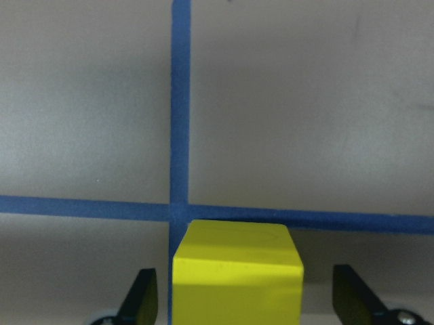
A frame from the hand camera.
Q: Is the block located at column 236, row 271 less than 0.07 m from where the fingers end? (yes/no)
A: yes
